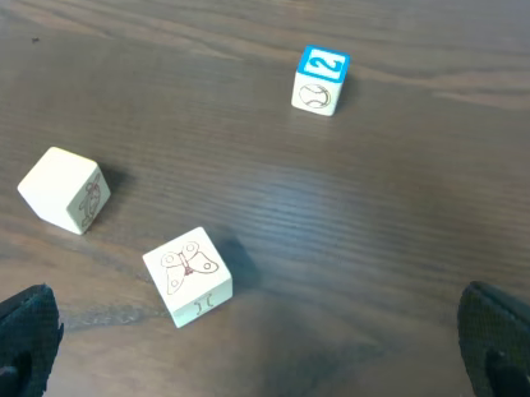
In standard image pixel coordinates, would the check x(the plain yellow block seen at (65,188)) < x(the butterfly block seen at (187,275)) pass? yes
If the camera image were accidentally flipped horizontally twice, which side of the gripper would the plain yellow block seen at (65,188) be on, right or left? left
